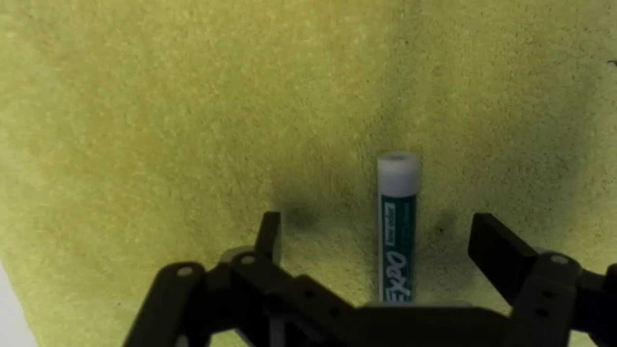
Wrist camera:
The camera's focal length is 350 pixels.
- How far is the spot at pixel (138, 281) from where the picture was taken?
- 19.1 cm
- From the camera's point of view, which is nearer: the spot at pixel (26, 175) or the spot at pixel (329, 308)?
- the spot at pixel (329, 308)
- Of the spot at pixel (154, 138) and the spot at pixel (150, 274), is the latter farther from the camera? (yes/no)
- yes
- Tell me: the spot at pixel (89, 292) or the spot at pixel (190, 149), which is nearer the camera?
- the spot at pixel (190, 149)
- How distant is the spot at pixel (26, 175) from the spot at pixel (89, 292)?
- 6.9 cm
